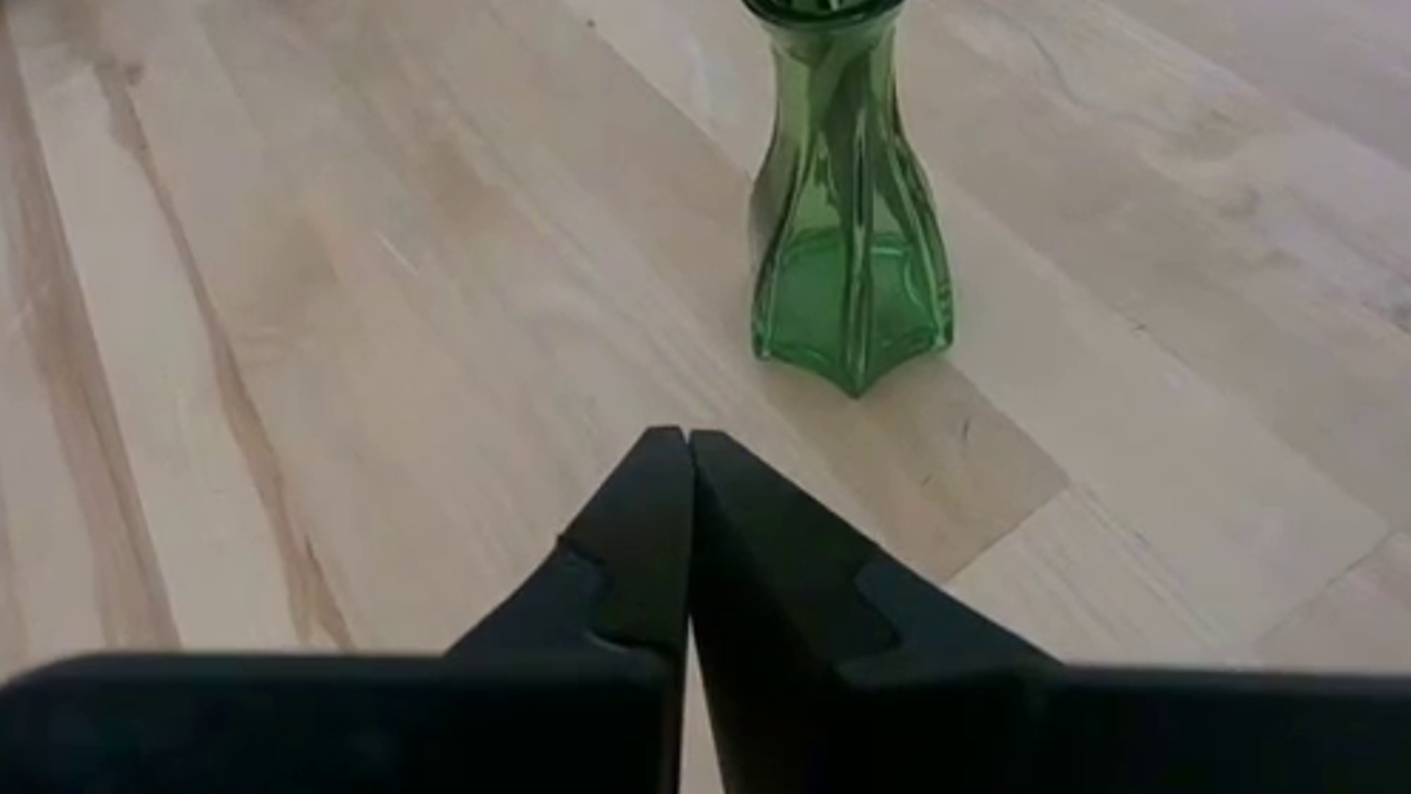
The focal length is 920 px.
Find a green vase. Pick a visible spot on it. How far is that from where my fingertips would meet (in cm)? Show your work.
Where the fingertips would meet: pixel (694, 459), depth: about 10.9 cm
Green vase: pixel (857, 286), depth: about 24.5 cm
Ahead = object depth - fingertip depth = 24.5 - 10.9 = 13.6 cm
Right of the fingertips: about 5.7 cm
Down from the fingertips: about -2.3 cm
Distance = sqrt(ahead^2 + right^2 + down^2) = sqrt(13.6^2 + 5.7^2 + (-2.3)^2) = 14.9 cm
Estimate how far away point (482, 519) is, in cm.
27.5
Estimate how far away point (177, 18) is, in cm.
46.8
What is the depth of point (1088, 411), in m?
0.25
